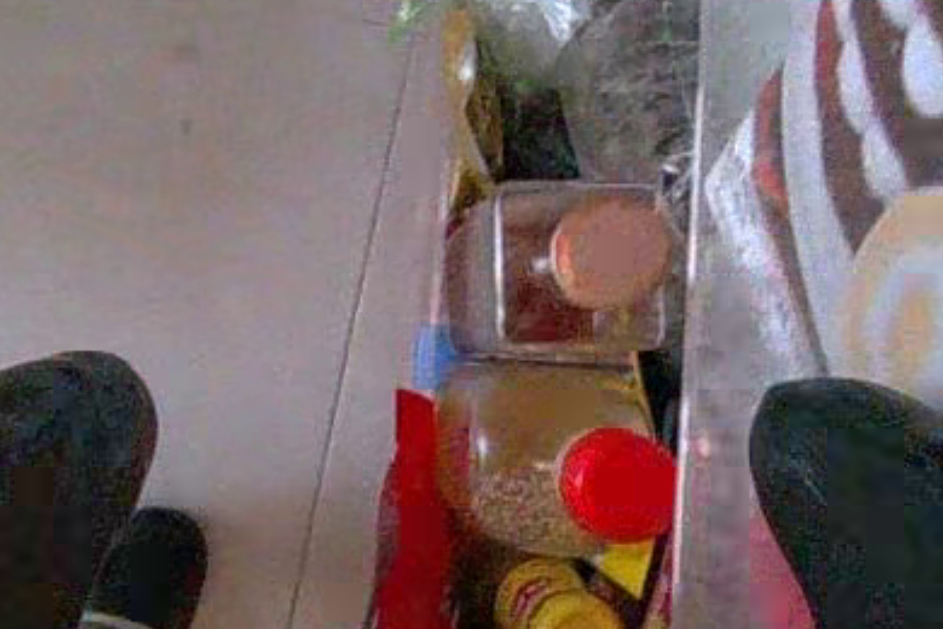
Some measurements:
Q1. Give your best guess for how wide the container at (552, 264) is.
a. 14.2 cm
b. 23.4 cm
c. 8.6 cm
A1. c. 8.6 cm

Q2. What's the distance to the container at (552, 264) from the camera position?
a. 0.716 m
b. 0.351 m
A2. b. 0.351 m

